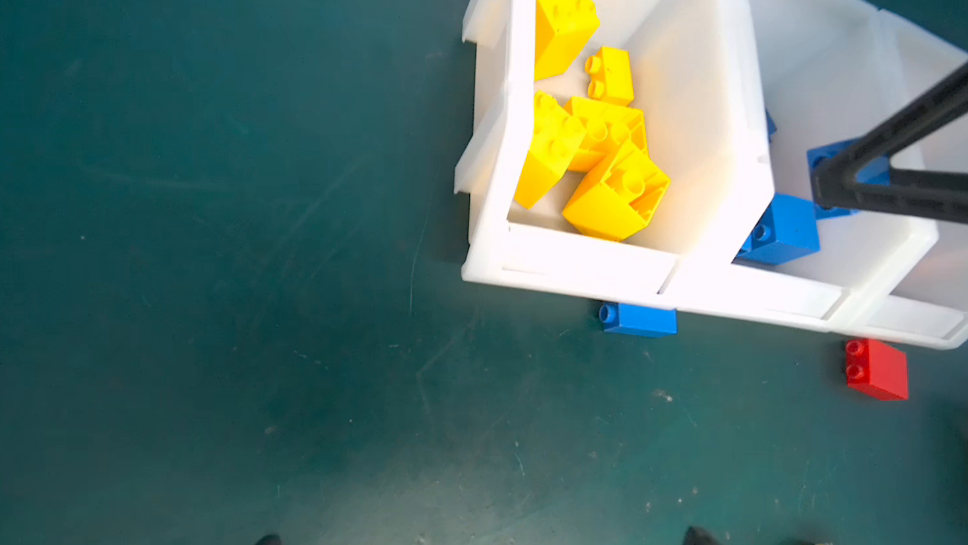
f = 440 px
Question: Would the blue brick seen at (x=631, y=320) be right of centre in a horizontally flipped copy of this image?
Answer: No.

Question: Say the blue brick seen at (x=631, y=320) is blown rightward. Does it drift toward the middle or the edge of the image?
Answer: The edge.

Question: If pixels are streamed from the bottom row upward, does the yellow brick seen at (x=565, y=9) arrive after the blue brick seen at (x=631, y=320)?
Answer: Yes.

